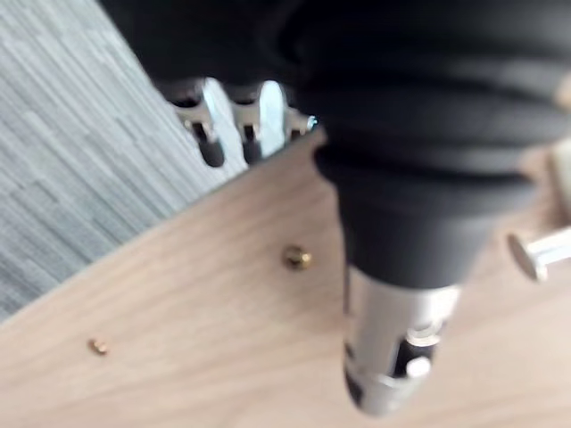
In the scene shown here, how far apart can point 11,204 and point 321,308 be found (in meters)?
0.85

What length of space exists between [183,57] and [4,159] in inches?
35.61

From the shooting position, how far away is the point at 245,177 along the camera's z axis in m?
0.09

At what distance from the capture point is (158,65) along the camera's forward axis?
0.214ft

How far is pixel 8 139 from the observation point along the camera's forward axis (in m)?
0.67

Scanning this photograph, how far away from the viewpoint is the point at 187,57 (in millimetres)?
60

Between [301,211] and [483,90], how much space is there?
5.6cm

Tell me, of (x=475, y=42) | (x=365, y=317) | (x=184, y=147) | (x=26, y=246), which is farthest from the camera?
(x=184, y=147)

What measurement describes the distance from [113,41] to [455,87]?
161.3cm

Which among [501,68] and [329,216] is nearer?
[501,68]

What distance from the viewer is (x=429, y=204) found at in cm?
4.2

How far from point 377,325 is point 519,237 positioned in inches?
1.95

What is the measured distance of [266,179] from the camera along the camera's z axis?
8.4cm

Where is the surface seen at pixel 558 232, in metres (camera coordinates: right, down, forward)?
(0.070, 0.003, 0.071)

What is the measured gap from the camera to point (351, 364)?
0.07 m

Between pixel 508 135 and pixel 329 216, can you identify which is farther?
pixel 329 216

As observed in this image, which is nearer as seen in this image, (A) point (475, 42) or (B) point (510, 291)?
(A) point (475, 42)

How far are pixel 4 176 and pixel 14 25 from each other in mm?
558

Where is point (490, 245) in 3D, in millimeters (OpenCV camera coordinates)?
(55, 7, 75)

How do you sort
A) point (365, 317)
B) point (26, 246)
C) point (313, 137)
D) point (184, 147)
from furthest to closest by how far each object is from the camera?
point (184, 147)
point (26, 246)
point (313, 137)
point (365, 317)

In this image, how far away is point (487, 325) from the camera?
0.284 ft

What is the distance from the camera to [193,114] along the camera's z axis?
5.01 inches

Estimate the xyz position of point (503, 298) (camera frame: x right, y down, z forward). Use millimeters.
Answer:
(64, 24, 82)
